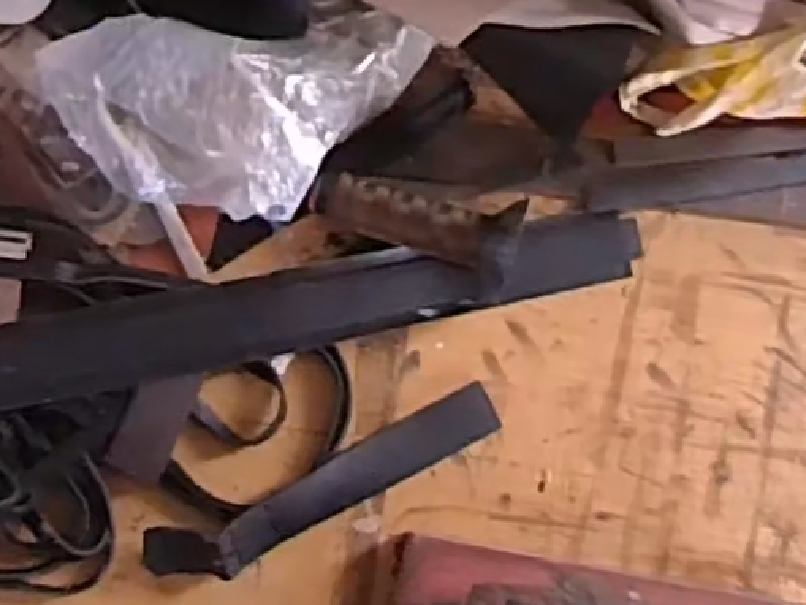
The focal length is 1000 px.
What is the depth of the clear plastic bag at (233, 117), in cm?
62.8
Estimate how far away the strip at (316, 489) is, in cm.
67.9
